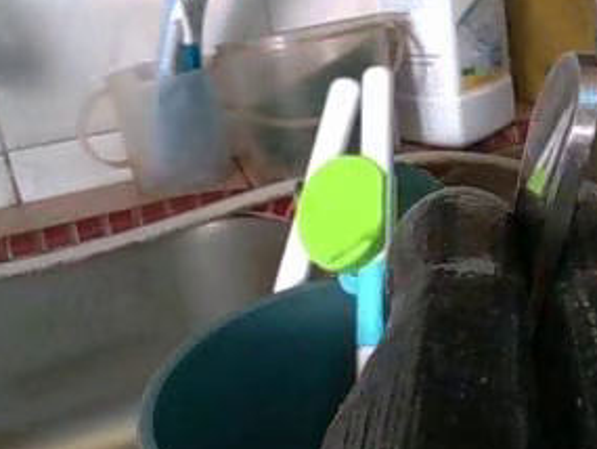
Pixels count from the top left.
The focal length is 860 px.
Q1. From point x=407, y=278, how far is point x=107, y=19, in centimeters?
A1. 56.3

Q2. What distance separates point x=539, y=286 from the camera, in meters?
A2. 0.079

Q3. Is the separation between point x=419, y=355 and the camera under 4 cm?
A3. No

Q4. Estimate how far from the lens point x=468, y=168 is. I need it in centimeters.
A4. 57.1

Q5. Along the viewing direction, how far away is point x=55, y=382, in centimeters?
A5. 58.4

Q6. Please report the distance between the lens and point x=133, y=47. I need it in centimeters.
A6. 61.4

